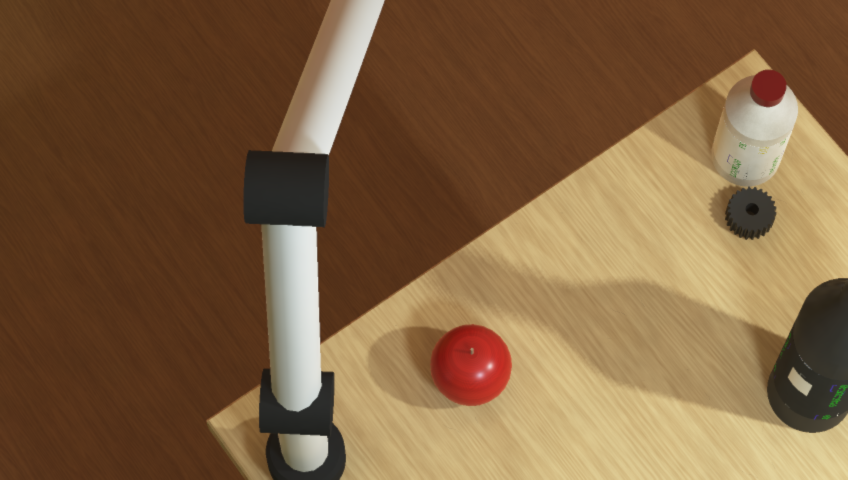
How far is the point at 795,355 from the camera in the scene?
1.852m

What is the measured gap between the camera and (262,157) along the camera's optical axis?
158.2 centimetres

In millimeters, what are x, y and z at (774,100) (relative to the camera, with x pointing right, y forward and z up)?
(301, 1928, 120)

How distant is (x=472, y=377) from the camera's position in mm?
1928

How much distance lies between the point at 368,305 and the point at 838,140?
667mm

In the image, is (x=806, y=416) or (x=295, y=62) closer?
(x=806, y=416)

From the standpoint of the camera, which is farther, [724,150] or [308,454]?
[724,150]

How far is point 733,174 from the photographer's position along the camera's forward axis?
80.45 inches

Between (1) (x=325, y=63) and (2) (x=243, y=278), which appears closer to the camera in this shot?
(1) (x=325, y=63)

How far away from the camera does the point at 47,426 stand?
112.00 inches

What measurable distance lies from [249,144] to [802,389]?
49.57 inches

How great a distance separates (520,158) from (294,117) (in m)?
1.372

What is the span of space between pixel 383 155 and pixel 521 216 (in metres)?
0.950

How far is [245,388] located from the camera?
286.4cm

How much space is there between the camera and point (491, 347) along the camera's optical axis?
1.937 meters

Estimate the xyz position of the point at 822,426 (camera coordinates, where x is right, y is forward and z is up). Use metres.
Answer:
(0.348, 1.957, -0.163)

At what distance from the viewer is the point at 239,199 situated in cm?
296.0
